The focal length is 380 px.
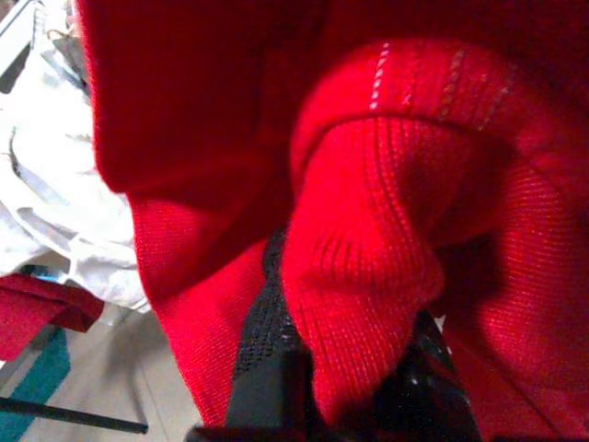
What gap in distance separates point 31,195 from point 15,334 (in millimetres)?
266

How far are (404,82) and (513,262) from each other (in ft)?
0.117

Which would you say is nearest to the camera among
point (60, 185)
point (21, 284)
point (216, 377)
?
point (216, 377)

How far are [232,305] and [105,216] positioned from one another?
32.7cm

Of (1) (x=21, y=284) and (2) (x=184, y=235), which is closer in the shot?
(2) (x=184, y=235)

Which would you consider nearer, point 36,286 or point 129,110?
point 129,110

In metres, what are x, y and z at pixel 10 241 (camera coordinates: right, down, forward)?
(-0.271, 0.014, 0.349)

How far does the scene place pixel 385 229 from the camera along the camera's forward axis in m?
0.049

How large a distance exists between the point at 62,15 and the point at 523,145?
47.9 cm

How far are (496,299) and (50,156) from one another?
0.400 metres

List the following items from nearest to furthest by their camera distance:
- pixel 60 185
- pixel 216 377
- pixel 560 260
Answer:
pixel 560 260 → pixel 216 377 → pixel 60 185

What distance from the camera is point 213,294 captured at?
9.9 cm

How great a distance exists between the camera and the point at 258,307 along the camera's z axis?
0.206ft

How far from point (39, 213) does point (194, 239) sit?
0.317 metres

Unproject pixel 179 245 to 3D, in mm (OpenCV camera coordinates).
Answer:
(-30, 5, 95)

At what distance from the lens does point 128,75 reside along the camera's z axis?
0.056m

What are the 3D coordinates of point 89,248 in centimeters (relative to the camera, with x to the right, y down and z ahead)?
(-20.1, 2.1, 35.9)

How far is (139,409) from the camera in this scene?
116.1cm

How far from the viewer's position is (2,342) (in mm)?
497

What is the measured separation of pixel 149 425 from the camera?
109.7 centimetres

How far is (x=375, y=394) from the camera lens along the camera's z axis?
0.172 feet

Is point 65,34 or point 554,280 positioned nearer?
point 554,280

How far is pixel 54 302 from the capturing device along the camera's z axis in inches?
19.50
